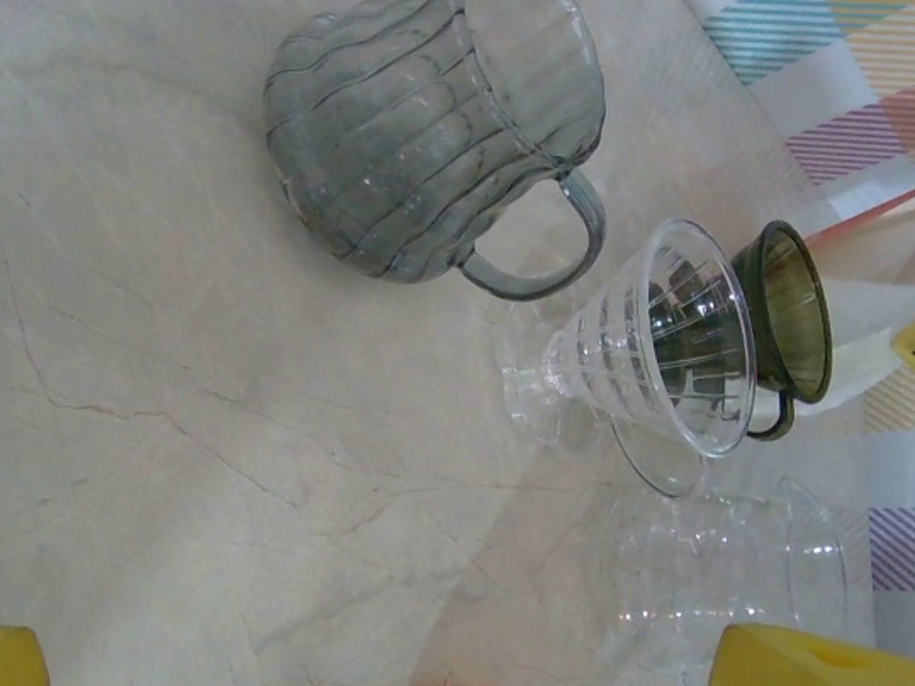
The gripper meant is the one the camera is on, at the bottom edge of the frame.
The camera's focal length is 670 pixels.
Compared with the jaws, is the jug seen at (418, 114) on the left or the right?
Right.
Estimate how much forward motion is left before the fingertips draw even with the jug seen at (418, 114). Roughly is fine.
0.16 m.
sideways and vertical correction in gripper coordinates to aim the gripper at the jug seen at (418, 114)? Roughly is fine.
Right: 0.01 m / up: 0.06 m.
